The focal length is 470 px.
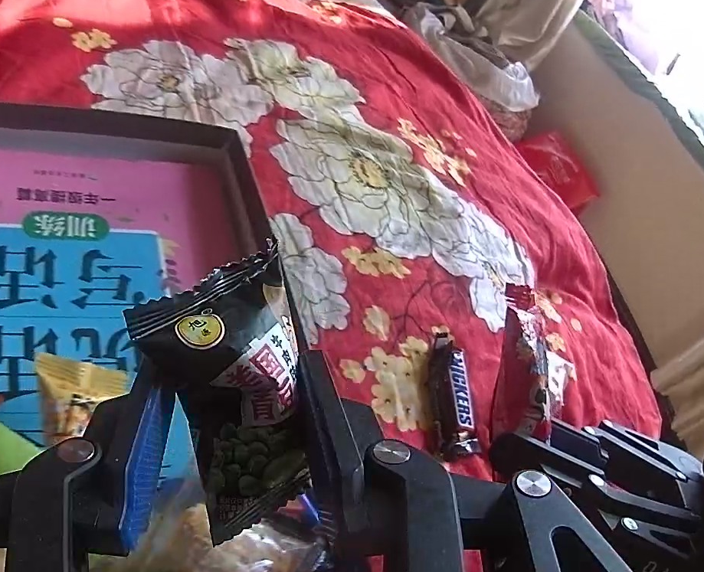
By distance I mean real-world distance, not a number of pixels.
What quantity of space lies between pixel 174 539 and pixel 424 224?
0.309 meters

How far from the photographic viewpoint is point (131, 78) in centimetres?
32.7

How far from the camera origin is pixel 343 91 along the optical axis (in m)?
0.480

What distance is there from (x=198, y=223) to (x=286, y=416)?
20.3 cm

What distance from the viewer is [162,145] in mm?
288

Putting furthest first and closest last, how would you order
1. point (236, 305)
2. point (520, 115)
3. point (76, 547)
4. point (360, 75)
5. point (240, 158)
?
point (520, 115)
point (360, 75)
point (240, 158)
point (236, 305)
point (76, 547)

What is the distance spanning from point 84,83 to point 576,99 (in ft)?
5.861

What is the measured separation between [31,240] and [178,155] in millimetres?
120

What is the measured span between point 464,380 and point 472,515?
0.799ft

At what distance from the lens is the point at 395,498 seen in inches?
3.06

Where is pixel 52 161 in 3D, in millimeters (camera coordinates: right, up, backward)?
(-182, 76, -242)

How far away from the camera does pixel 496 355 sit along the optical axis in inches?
14.40

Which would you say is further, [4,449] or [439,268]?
[439,268]

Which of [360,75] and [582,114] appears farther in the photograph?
[582,114]

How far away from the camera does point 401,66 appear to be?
615mm

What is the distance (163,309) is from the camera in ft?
0.333

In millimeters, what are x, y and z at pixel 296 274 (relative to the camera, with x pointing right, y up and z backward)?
(-36, 7, -305)

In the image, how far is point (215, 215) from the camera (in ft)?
0.960

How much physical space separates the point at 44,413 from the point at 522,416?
19.4cm

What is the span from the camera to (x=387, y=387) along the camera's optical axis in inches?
11.40

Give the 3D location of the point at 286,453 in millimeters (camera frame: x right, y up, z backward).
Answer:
(-14, -41, -109)

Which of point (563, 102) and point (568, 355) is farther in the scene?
point (563, 102)

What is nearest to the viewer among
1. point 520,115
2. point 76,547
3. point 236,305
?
point 76,547
